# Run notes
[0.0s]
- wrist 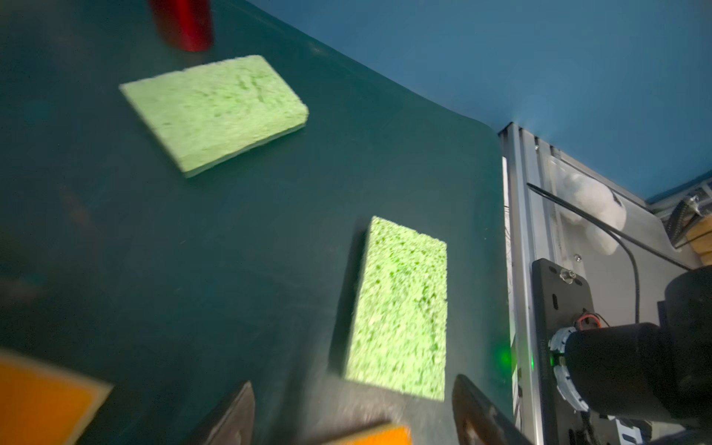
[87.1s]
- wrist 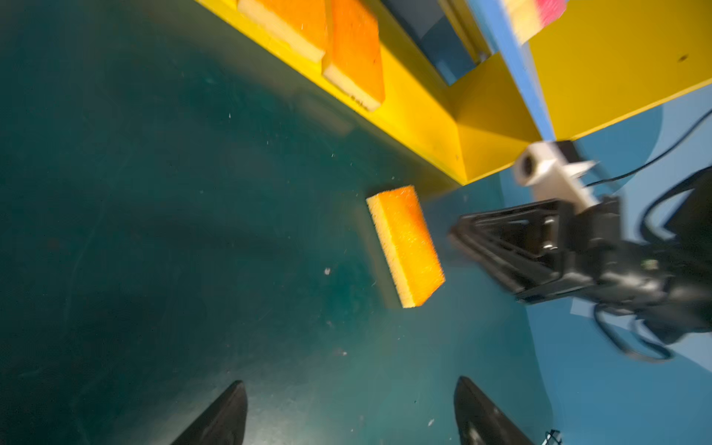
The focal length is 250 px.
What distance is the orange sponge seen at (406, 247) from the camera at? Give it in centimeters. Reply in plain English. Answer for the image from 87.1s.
Maybe 24.8cm.
